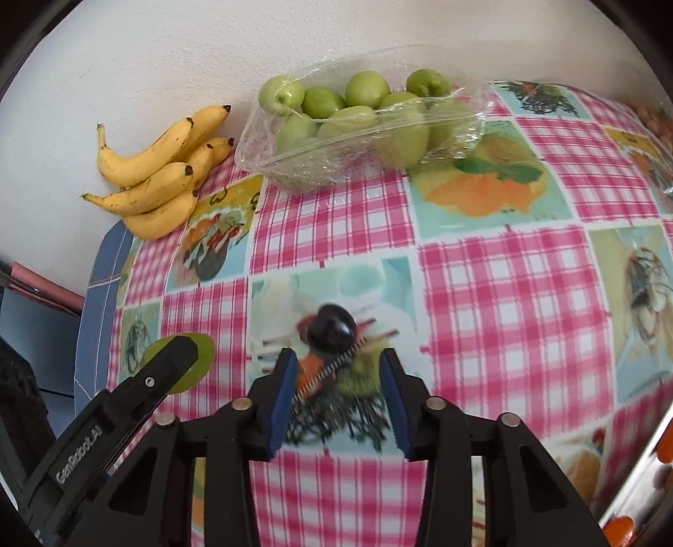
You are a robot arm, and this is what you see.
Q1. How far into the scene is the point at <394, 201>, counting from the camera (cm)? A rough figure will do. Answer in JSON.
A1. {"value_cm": 17}

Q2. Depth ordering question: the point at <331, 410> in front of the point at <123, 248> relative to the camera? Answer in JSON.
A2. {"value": true}

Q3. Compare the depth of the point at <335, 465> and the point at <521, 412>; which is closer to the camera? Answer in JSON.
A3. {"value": "point at <521, 412>"}

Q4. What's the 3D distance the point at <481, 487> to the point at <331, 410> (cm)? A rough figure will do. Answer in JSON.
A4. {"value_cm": 10}

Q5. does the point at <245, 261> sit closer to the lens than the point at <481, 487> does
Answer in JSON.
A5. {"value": false}

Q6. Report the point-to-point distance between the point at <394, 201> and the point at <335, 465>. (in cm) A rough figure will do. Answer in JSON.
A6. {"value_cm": 18}

